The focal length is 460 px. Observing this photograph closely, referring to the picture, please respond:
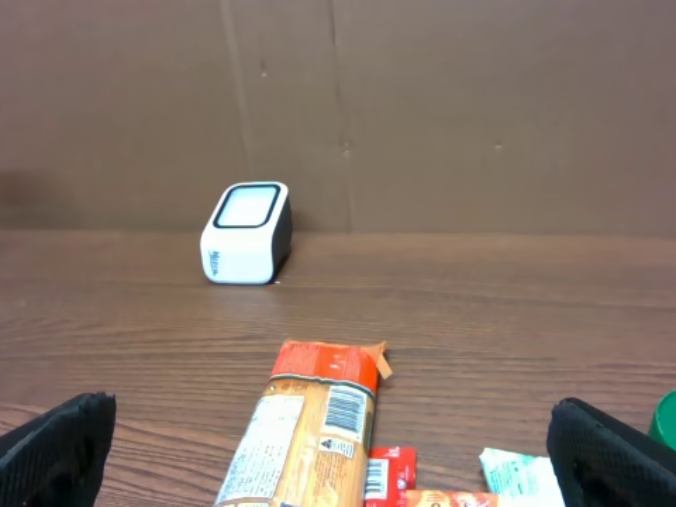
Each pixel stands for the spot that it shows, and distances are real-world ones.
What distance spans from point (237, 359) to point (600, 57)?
490 millimetres

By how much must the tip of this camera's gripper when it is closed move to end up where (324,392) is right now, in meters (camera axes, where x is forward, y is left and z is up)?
(0.230, 0.008, -0.064)

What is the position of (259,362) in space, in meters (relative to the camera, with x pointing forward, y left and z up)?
(0.408, 0.070, -0.098)

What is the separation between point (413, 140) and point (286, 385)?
0.368 m

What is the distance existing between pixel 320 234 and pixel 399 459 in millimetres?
402

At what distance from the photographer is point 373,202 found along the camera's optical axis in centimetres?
63.0

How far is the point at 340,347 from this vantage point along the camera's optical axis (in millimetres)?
368

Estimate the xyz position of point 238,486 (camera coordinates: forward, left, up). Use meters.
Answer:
(0.258, 0.056, -0.132)

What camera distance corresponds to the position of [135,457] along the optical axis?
32.4 centimetres

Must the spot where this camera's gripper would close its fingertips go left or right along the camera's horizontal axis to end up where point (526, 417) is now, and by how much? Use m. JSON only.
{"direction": "right", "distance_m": 0.134}

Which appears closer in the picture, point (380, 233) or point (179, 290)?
point (179, 290)

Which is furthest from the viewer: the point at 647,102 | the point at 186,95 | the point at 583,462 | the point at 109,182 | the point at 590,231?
the point at 109,182

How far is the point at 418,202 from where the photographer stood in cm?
61.4

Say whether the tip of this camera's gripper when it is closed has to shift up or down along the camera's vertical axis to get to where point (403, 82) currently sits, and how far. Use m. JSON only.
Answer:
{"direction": "up", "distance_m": 0.242}

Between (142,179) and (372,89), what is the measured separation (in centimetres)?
39.2

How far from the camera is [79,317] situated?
0.511 meters

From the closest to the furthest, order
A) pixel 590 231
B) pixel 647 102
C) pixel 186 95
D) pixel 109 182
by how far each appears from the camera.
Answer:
pixel 647 102, pixel 590 231, pixel 186 95, pixel 109 182

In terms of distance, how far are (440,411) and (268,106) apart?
1.478 feet

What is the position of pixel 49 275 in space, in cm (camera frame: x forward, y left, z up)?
(62.3, 39.8, -3.0)

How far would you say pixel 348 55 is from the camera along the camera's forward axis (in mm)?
556

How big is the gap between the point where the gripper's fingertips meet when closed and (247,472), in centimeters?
20.2

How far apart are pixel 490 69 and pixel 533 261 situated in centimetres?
22.5

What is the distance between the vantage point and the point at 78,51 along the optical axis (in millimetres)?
651

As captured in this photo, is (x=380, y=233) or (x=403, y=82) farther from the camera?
(x=380, y=233)

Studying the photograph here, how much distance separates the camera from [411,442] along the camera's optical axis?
313 mm

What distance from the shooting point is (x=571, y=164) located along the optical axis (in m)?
0.544

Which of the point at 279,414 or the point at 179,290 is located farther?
the point at 179,290
